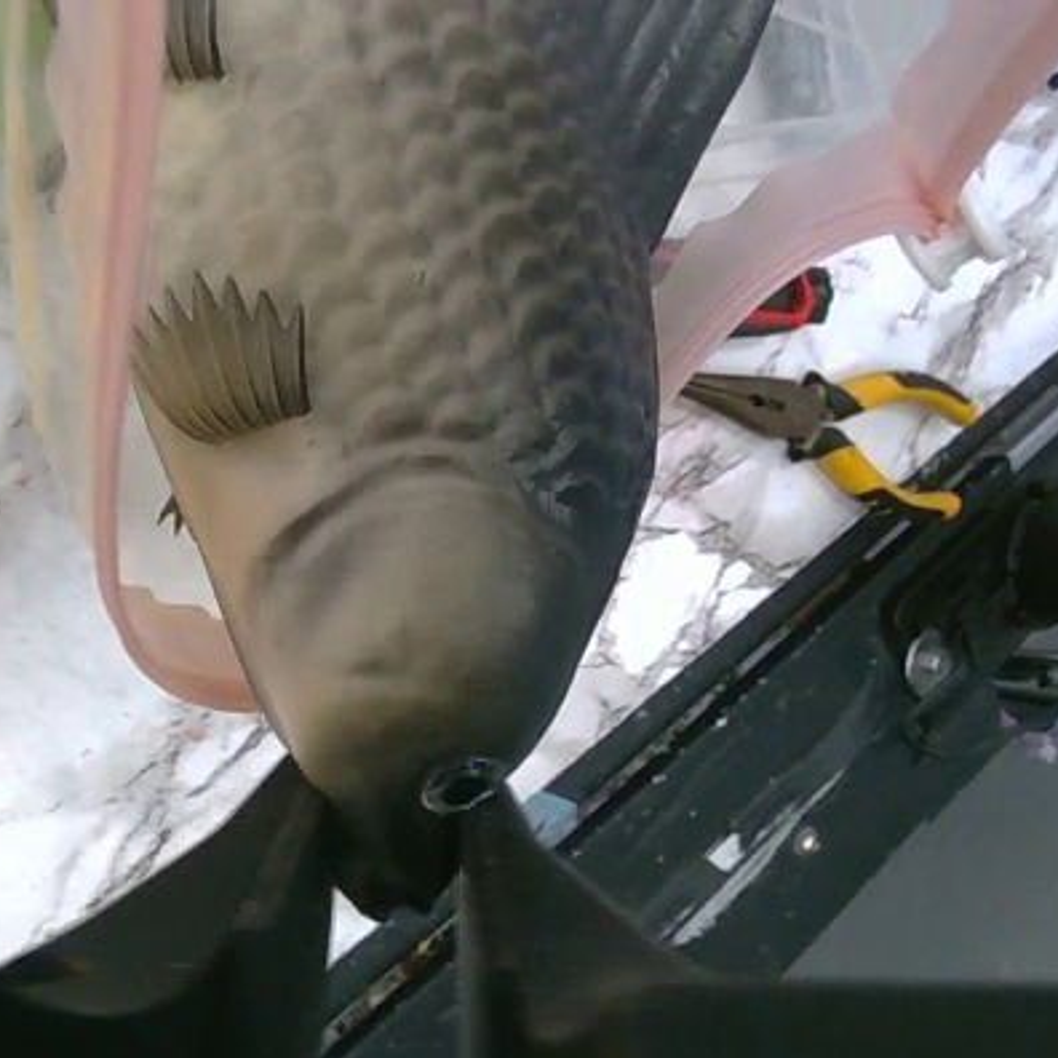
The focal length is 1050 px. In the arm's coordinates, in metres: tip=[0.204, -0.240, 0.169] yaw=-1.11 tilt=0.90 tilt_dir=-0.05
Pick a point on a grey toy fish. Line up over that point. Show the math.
Grey toy fish: pixel (394, 362)
Spot straight below the gripper: (107, 665)
Error right in the image ≈ -0.019 m, after correcting for the viewing angle (in raw pixels, the point is right of the landing spot)
Error up in the image ≈ 0.053 m
Image right, in the arm's axes = (cos(yaw), sin(yaw)) = (cos(-1.11), sin(-1.11)) = (0.445, -0.896)
Image up, in the arm's axes = (-sin(yaw), cos(yaw)) = (0.896, 0.445)
Move = error right × image right + error up × image up = -0.019 × (0.445, -0.896) + 0.053 × (0.896, 0.445) = (0.039, 0.041) m
Goal = tip + move = (0.204, -0.240) + (0.039, 0.041) = (0.243, -0.199) m
Distance to move = √(0.039² + 0.041²) = 0.057 m
Lined up before the move (within 0.02 m)? 0.057 ≥ 0.02, so no
